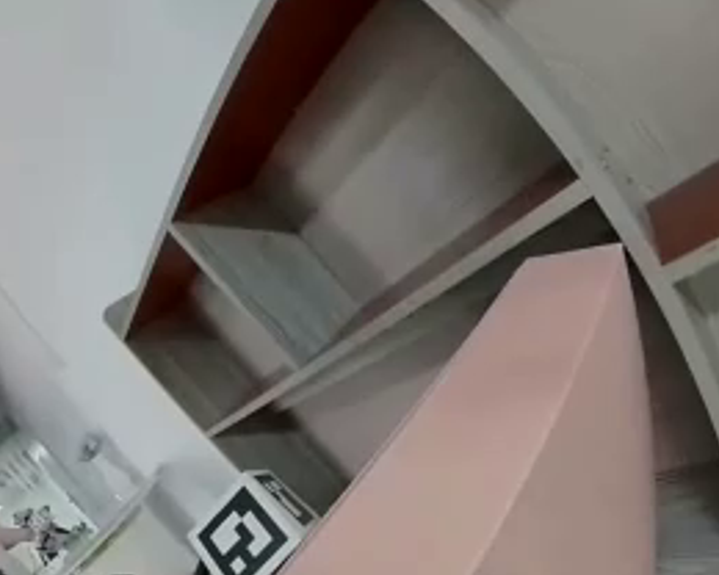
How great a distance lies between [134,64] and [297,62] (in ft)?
1.075

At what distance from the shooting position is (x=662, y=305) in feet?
0.745

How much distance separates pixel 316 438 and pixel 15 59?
949mm

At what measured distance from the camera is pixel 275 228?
0.499m

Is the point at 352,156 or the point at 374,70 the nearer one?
the point at 374,70

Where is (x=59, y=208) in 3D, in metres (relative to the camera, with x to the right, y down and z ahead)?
(-0.661, -0.209, 0.811)

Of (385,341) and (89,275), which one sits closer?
(385,341)

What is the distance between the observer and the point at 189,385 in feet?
2.116

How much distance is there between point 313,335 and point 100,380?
112.0 cm

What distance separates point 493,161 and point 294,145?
21.0 centimetres

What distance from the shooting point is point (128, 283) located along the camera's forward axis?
2.632ft

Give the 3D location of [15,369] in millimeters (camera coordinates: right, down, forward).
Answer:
(-2112, 414, 2022)

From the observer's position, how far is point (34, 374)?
1758 millimetres

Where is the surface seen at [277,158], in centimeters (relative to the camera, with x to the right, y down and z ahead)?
(-9.0, -15.0, 47.9)

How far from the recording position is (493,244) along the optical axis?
0.264 m

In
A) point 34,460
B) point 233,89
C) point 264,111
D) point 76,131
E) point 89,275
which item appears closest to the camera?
point 233,89

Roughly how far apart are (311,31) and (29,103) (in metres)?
0.738

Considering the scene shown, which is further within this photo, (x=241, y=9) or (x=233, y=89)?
(x=241, y=9)

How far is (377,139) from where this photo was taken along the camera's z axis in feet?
1.363

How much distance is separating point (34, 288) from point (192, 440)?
76.3cm

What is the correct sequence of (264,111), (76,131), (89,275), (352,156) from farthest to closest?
(89,275) → (76,131) → (352,156) → (264,111)

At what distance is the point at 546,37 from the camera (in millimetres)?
308

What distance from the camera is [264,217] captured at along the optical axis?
49.7 cm
